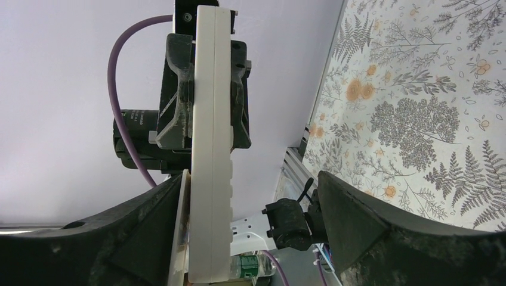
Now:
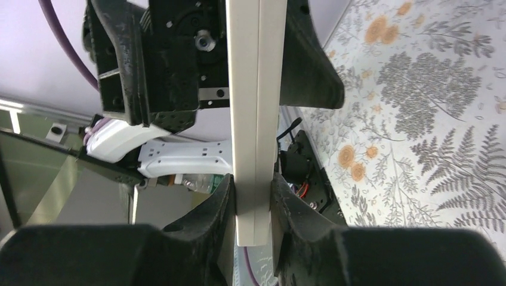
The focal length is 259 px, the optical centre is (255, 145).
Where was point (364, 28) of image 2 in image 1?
[343, 90]
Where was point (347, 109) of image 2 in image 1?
[353, 159]
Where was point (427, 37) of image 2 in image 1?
[399, 87]
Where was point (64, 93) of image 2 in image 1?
[83, 209]
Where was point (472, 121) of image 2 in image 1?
[466, 142]
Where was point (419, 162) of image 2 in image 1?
[437, 188]
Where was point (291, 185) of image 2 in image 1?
[323, 245]
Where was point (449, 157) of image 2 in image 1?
[461, 177]
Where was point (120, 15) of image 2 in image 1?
moved
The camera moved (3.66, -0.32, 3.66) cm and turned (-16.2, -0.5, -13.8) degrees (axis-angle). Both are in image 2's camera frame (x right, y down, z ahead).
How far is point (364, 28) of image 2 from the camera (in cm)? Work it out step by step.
Match in image 1: (343, 90)
Lens distortion: small
Without the rotation = (343, 90) rotated by (16.2, 0.5, 13.8) degrees = (375, 33)
Disparity in x = 375 − 364 = 11 px
Pixels from centre = 375 − 255 = 120 px
Depth = (focal length × move right − pixels from centre × move ahead) ÷ disparity = (259 × 3.66 − 120 × 3.66) ÷ 11 = (947.94 − 439.2) ÷ 11 = 508.74 ÷ 11 = 46.2 cm
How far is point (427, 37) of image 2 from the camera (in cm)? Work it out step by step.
Match in image 1: (399, 87)
Lens distortion: small
Without the rotation = (399, 87) rotated by (16.2, 0.5, 13.8) degrees = (435, 45)
Disparity in x = 435 − 427 = 8 px, too small to triangulate
Depth ≈ 33.5 cm
